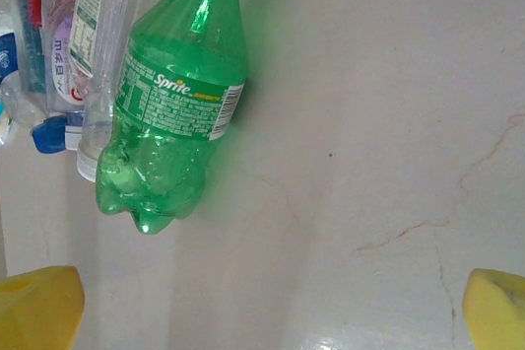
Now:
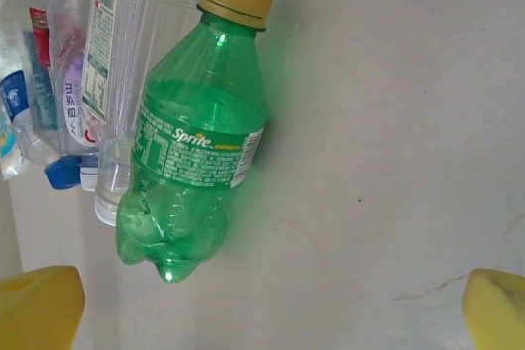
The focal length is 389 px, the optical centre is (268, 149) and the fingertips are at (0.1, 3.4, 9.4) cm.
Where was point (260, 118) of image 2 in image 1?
[241, 73]
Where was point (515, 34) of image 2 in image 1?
out of view
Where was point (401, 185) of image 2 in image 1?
[369, 139]
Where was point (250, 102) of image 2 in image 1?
[232, 55]
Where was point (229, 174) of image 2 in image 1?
[207, 125]
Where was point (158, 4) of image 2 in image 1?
out of view
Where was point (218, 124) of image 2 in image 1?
[199, 73]
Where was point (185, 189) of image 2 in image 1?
[164, 136]
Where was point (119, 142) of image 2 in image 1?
[104, 95]
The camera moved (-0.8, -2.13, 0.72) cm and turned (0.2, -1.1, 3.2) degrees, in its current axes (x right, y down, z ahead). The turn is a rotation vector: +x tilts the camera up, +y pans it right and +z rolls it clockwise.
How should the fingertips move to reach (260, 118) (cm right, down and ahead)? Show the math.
In image 1: (241, 73)
Lens distortion: small
Corrected for the turn = (241, 73) rotated by (-0.2, 1.1, -3.2) degrees = (244, 76)
Shift in y = 76 - 118 = -42 px
Pixels from centre = 76 - 149 = -73 px
Depth = (focal length * move down - pixels from centre * move ahead) / shift = (389 * (-2.13) - (-73) * 0.72) / (-42) = (-828.57 - (-52.56)) / (-42) = -776.01 / (-42) = 18.5 cm
Right of the camera = (x - centre x) * depth / focal length = (260 - 268) * 18.5 / 389 = -0.4 cm
Down from the camera = (y - centre y) * depth / focal length = (118 - 149) * 18.5 / 389 = -1.5 cm
From the fingertips = (right, down, depth) - fingertips = (-0.4, -1.5, 18.5) - (0.1, 3.4, 9.4) = (-0.5, -4.9, 9.1) cm
Would the fingertips close on that exact spot? no
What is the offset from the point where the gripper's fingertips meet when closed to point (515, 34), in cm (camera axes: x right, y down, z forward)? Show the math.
In image 1: out of view, so can't triangulate
Depth by eye: about 12.7 cm
Right of the camera = (x - centre x) * depth / focal length = (515 - 268) * 12.7 / 389 = 8.1 cm
Down from the camera = (y - centre y) * depth / focal length = (34 - 149) * 12.7 / 389 = -3.8 cm
From the fingertips = (right, down, depth) - fingertips = (8.1, -3.8, 12.7) - (0.1, 3.4, 9.4) = (8.0, -7.2, 3.3) cm
Would the fingertips close on that exact spot? no
